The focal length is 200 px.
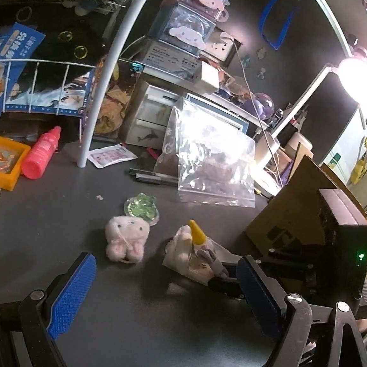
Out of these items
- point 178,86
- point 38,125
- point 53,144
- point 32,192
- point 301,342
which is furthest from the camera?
point 178,86

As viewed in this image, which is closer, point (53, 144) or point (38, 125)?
point (53, 144)

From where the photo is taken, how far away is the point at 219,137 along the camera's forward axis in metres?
0.37

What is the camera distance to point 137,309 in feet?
0.48

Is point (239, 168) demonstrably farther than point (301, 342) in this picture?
Yes

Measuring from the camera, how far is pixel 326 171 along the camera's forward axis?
12.84 inches

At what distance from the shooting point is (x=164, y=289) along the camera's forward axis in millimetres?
176

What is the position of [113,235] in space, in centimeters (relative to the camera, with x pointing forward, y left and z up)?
(17.5, 6.7, -5.0)

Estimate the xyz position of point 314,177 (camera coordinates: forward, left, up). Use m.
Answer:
(0.211, -0.168, 0.012)

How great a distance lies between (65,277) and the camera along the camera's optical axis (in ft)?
0.24

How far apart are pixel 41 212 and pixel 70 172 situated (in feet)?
0.27

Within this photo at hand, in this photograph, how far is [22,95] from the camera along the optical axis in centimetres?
15.9

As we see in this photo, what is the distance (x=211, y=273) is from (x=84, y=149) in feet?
0.73

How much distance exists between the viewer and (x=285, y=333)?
0.157 feet

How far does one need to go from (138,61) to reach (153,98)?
0.07 m

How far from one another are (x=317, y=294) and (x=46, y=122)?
452 millimetres

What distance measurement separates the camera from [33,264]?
0.411ft
